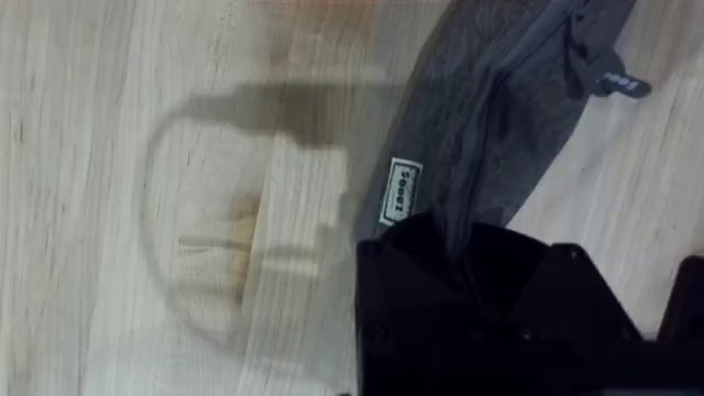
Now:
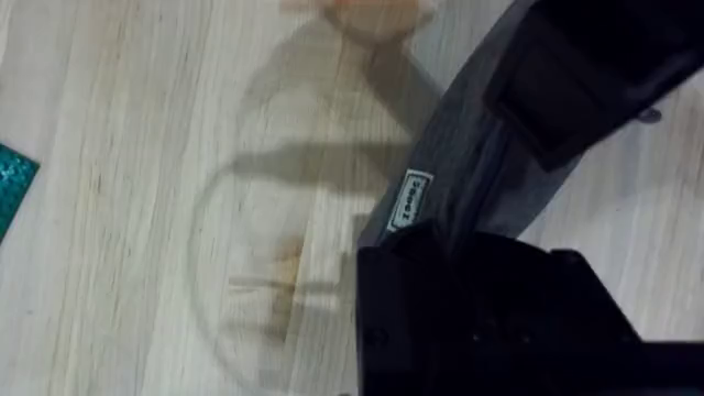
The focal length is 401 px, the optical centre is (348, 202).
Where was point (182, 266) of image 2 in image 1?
[125, 225]
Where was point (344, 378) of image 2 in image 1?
[304, 339]
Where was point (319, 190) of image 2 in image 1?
[277, 142]
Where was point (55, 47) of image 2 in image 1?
out of view
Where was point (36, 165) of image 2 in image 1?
out of view
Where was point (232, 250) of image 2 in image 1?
[181, 208]
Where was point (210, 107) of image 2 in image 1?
[150, 45]
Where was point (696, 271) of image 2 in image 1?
[651, 230]
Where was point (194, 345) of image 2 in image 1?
[142, 309]
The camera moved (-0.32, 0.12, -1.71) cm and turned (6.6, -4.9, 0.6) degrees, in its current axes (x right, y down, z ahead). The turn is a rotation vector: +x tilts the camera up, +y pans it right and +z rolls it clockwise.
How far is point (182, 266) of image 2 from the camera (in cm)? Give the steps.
In image 1: (125, 225)
Lens distortion: small
Without the rotation = (125, 225) rotated by (-6.6, 4.9, -0.6) degrees = (166, 272)
Shift in x = 166 - 182 = -16 px
Pixels from centre = 166 - 348 = -182 px
Depth = (focal length × move right - pixels from centre × move ahead) / shift = (401 × (-0.32) - (-182) × (-1.71)) / (-16) = (-128.32 - 311.22) / (-16) = -439.54 / (-16) = 27.5 cm
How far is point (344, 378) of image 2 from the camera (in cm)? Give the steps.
In image 1: (304, 339)
Lens distortion: small
Without the rotation = (304, 339) rotated by (-6.6, 4.9, -0.6) degrees = (339, 392)
Shift in y = 392 - 378 = 14 px
Pixels from centre = 392 - 202 = 190 px
Depth = (focal length × move down - pixels from centre × move ahead) / shift = (401 × 0.12 - 190 × (-1.71)) / 14 = (48.12 - (-324.9)) / 14 = 373.02 / 14 = 26.6 cm
